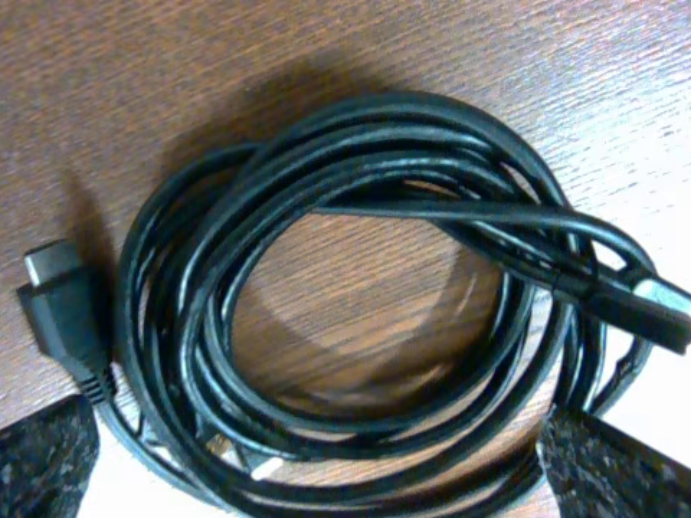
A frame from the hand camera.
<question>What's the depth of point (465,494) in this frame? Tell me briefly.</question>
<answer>From the lens, point (465,494) is about 6.7 inches away.</answer>
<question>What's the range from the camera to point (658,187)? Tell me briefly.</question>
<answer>Point (658,187) appears at a camera distance of 5.6 inches.</answer>
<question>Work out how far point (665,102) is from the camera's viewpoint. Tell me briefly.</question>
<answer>From the lens, point (665,102) is about 5.2 inches away.</answer>
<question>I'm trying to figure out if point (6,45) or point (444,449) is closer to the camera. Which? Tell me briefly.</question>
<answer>From the camera's viewpoint, the closer of point (6,45) and point (444,449) is point (6,45).</answer>
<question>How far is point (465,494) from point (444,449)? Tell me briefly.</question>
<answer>Taking depth into account, point (465,494) and point (444,449) are 0.9 inches apart.</answer>
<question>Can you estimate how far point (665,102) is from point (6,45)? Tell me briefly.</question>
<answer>Straight-line distance, point (6,45) to point (665,102): 6.9 inches.</answer>
